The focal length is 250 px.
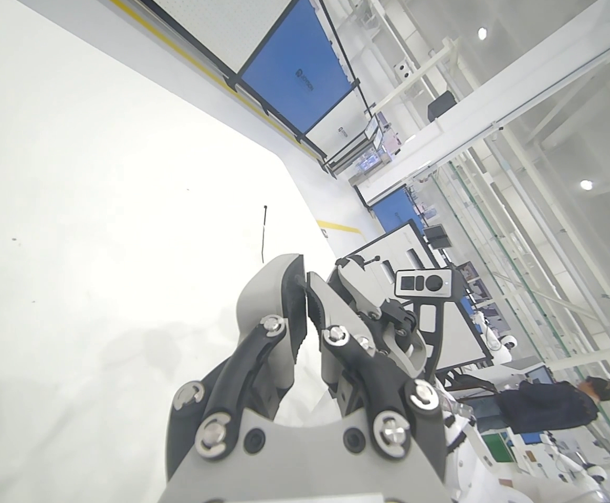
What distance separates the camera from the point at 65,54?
296 mm

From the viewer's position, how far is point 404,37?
14.358 feet

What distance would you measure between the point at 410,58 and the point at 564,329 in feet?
17.320

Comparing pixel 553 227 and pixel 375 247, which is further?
pixel 553 227

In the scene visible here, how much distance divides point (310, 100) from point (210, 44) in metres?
1.151

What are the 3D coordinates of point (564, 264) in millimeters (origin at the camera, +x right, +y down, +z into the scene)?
(4003, 191, 3576)

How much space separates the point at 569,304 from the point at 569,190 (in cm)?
184.2

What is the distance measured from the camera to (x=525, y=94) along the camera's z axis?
244.1 cm

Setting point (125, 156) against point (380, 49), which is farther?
point (380, 49)

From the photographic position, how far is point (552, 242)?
3.650 m

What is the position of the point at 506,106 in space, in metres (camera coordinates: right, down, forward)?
(2.124, -1.527, 2.588)

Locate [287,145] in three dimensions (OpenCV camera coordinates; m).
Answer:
(-0.185, -1.153, 2.704)

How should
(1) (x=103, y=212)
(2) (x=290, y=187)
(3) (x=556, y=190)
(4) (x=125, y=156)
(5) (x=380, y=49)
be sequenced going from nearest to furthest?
(1) (x=103, y=212) < (4) (x=125, y=156) < (2) (x=290, y=187) < (3) (x=556, y=190) < (5) (x=380, y=49)

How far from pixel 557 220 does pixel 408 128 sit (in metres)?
2.758

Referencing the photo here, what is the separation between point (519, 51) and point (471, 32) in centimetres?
91.5

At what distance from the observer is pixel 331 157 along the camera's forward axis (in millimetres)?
3817

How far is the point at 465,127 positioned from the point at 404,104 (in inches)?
73.86

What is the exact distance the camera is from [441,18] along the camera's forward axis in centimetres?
388.3

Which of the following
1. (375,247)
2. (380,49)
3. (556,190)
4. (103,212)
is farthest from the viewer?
(380,49)

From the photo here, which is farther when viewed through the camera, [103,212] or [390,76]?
[390,76]

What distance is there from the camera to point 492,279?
14.351ft

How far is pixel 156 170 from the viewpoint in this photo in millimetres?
322

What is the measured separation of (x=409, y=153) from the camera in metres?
3.453
